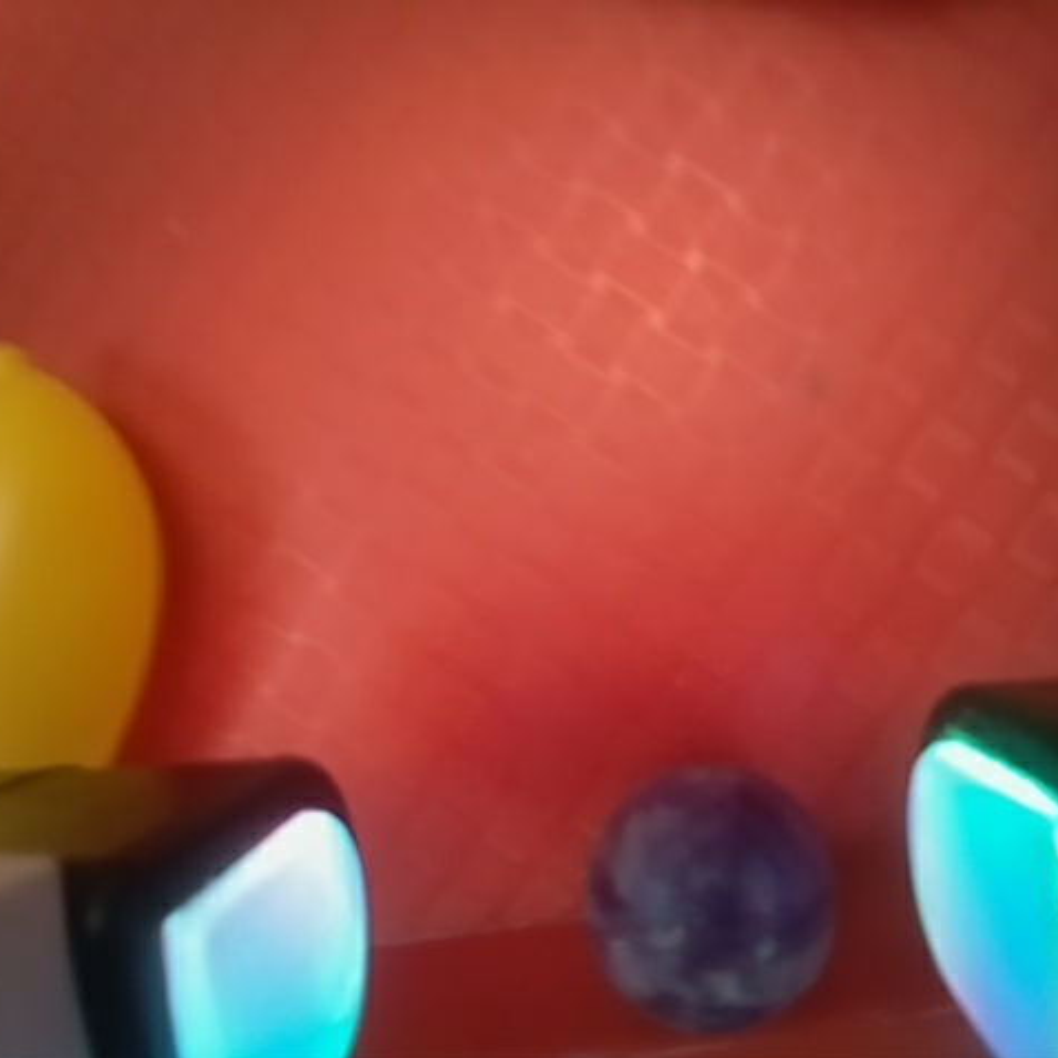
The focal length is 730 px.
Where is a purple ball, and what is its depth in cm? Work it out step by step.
Position in the image: (709, 926)
Endpoints: (589, 898), (835, 898)
Size in pixels = 835 - 589 = 246 px
True size ≈ 2.4 cm
Distance = focal length × true size / size in pixels = 730 × 2.4 / 246 = 7.1 cm
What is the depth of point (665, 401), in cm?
8.8
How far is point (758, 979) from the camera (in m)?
0.065
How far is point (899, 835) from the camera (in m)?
0.087
